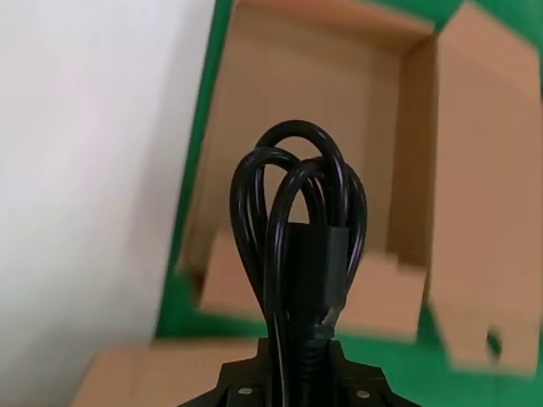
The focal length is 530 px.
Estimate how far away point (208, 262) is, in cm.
35.5
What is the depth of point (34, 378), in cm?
33.9
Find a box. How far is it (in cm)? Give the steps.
Position in the image: (432, 112)
Endpoints: (354, 330), (407, 15)
Size in the image = √((407 − 354)² + (330 − 15)²) = 319 px
True size ≈ 27.0 cm
Distance from the camera = focal length × true size ÷ size in the image = 530 × 27.0 ÷ 319 = 44.9 cm
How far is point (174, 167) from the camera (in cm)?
40.3
